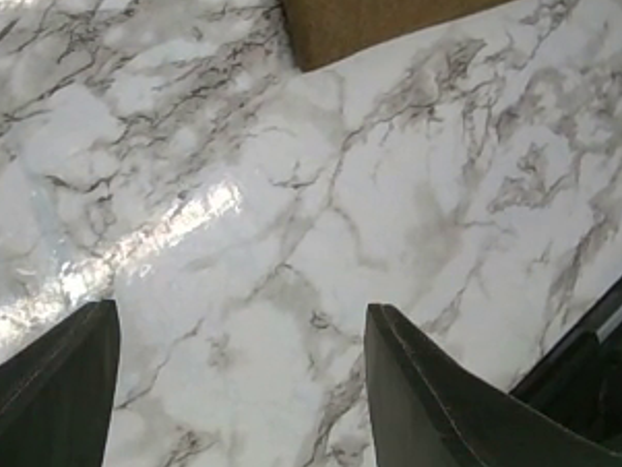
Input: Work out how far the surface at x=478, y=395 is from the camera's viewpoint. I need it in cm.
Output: 10.0 centimetres.
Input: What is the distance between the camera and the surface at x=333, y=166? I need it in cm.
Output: 40.7 centimetres.
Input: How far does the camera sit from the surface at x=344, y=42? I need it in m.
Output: 0.379 metres.
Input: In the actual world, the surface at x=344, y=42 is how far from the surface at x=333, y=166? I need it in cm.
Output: 6.2 centimetres.
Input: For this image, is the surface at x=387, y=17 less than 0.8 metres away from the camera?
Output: Yes.
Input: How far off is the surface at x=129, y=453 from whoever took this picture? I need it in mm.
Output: 335 millimetres.
